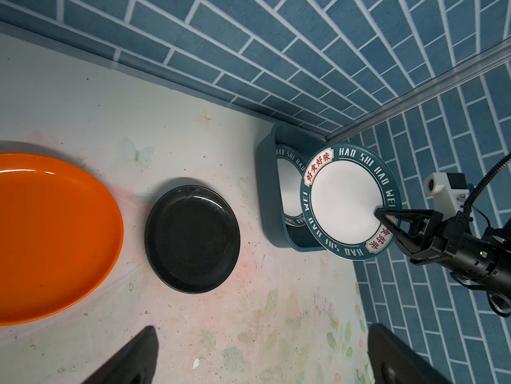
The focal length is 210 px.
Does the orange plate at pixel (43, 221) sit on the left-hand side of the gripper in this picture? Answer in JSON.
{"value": true}
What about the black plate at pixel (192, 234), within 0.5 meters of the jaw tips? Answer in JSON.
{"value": true}
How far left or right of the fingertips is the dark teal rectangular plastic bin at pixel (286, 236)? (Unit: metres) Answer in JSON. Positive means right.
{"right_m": 0.040}
